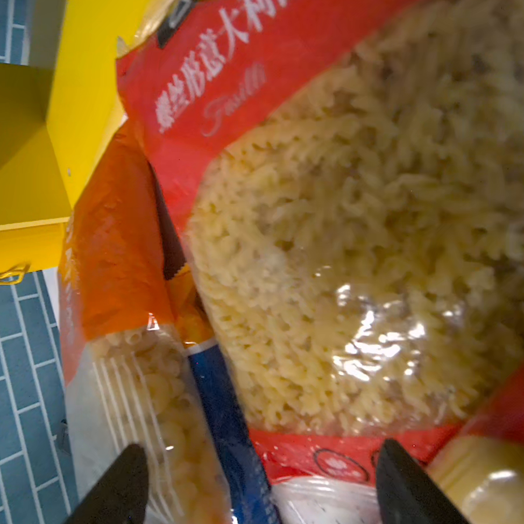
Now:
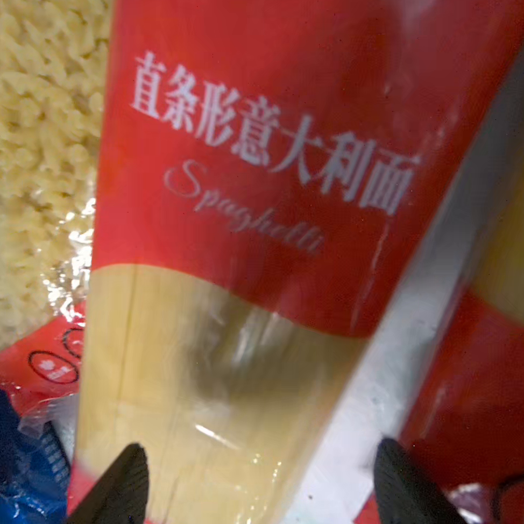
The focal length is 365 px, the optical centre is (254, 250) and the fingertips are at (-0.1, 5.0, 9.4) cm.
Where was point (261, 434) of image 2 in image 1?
out of view
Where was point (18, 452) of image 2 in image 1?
[242, 498]
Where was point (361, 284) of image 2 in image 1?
out of view
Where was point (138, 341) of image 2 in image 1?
out of view
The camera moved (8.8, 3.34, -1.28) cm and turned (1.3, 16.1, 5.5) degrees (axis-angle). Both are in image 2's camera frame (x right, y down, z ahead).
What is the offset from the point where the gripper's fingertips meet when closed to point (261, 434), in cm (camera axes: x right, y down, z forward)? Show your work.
In image 1: out of view, so can't triangulate
Depth: about 9.5 cm
Right of the camera: about 0.2 cm
Down from the camera: about 4.5 cm
Offset = (right, down, depth) - fingertips = (0.2, 4.5, 9.5) - (-0.1, 5.0, 9.4) = (0.3, -0.5, 0.1) cm
Would the fingertips close on that exact spot? yes
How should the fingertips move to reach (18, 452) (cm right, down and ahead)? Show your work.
In image 1: (242, 498)
Lens distortion: small
With the camera's turn undone = (242, 498) rotated by (-1.3, -16.1, -5.5) degrees = (161, 526)
Parallax in x = 161 - 18 = 143 px
Pixels from centre = 161 - 254 = -93 px
Depth = (focal length * move right - pixels from centre * move ahead) / parallax = (365 * 8.8 - (-93) * (-1.28)) / 143 = (3212 - 119.04) / 143 = 3092.96 / 143 = 21.6 cm
Right of the camera: about -14.0 cm
Down from the camera: about 11.2 cm
Offset = (right, down, depth) - fingertips = (-14.0, 11.2, 21.6) - (-0.1, 5.0, 9.4) = (-13.9, 6.2, 12.2) cm
Would the fingertips close on that exact spot? no
